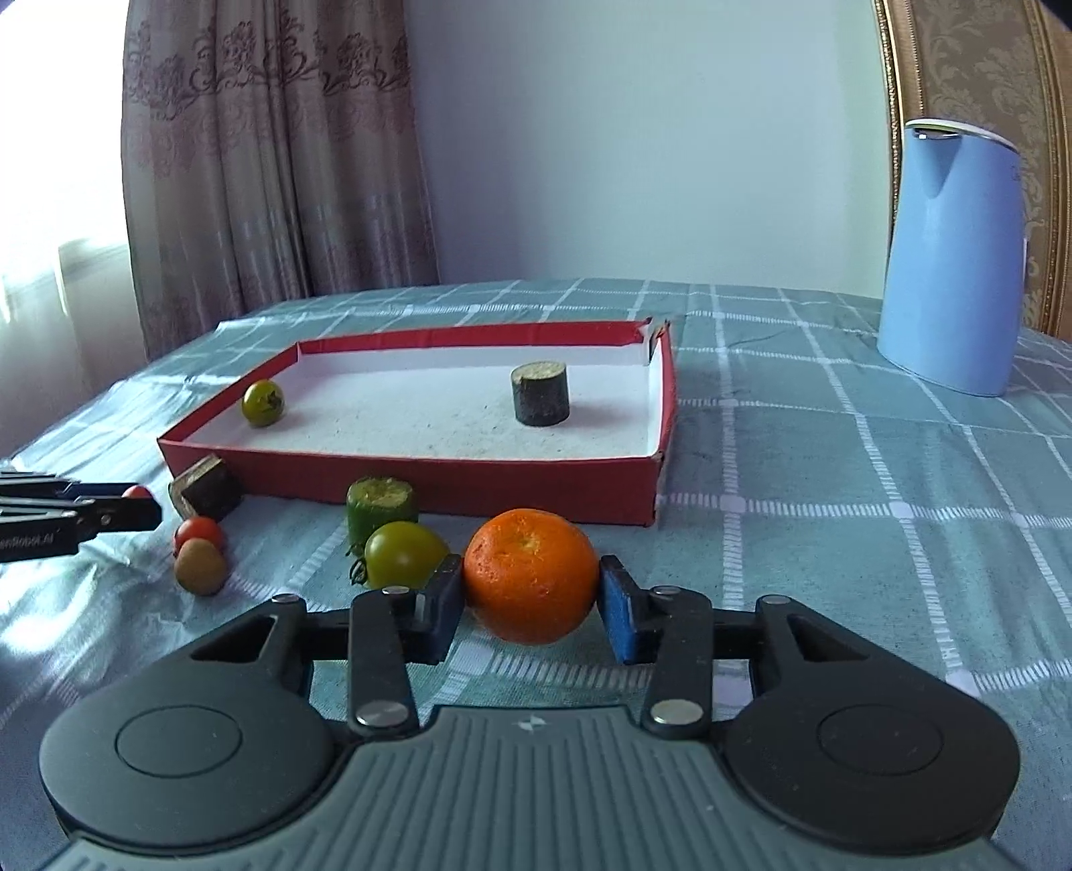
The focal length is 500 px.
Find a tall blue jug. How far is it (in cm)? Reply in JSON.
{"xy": [928, 307], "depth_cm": 30.6}
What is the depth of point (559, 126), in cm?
103.5
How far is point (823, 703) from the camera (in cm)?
5.2
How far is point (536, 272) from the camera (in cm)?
127.4
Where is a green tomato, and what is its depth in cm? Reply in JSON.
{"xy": [262, 403], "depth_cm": 32.9}
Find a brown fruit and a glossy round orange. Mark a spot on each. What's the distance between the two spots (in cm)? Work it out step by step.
Brown fruit: pixel (202, 569), depth ≈ 18.8 cm
Glossy round orange: pixel (530, 567), depth ≈ 12.0 cm
Gap across the image ≈ 15.1 cm
Depth gap = 18.8 − 12.0 = 6.8 cm
Total distance = √(gap across the image² + depth gap²) = √(15.1² + 6.8²) = 16.6 cm
